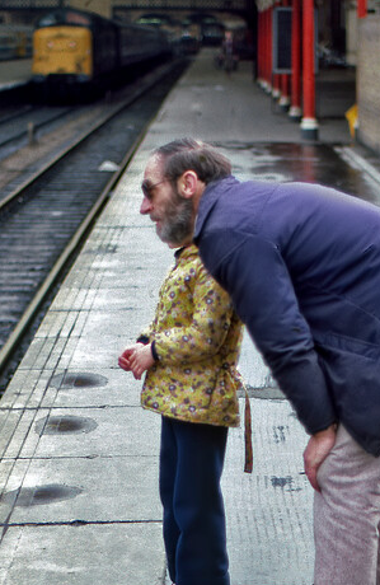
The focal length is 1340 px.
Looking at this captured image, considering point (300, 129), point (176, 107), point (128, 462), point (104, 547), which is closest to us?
point (104, 547)

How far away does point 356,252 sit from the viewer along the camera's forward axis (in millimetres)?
3187

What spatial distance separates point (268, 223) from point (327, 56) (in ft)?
151

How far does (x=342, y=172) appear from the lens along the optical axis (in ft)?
52.8

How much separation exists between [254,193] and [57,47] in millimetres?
36632

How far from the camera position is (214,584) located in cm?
372

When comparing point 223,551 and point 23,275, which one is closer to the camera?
point 223,551

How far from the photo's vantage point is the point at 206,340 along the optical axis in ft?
11.5

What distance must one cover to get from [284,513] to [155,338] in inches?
49.0

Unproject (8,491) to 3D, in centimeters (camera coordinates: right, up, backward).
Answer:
(-66, -72, -489)

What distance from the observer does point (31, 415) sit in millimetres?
5948

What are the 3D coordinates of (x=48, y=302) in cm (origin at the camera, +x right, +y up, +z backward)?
(-111, -8, -1062)

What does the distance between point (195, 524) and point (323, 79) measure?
34.6m

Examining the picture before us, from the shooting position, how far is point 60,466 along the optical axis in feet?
17.0

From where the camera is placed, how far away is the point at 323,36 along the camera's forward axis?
5714 centimetres

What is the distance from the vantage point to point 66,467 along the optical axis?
16.9 ft

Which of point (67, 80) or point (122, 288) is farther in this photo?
point (67, 80)

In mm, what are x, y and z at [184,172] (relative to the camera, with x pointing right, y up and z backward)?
(-12, 295, -3288)

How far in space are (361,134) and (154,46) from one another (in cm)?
5637

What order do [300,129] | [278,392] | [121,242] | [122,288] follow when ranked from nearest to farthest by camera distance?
[278,392], [122,288], [121,242], [300,129]

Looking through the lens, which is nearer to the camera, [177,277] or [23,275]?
[177,277]

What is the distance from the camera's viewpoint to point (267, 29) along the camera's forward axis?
36.3m

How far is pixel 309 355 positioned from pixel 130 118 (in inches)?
1305
